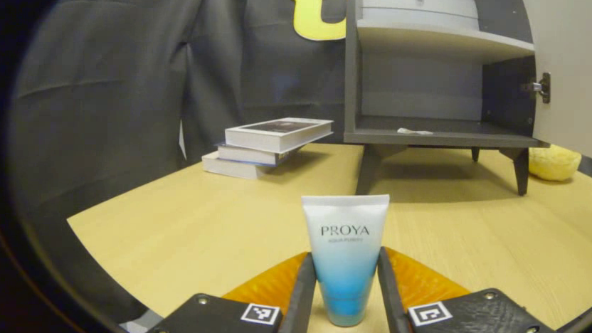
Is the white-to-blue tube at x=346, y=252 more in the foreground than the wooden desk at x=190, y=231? Yes.
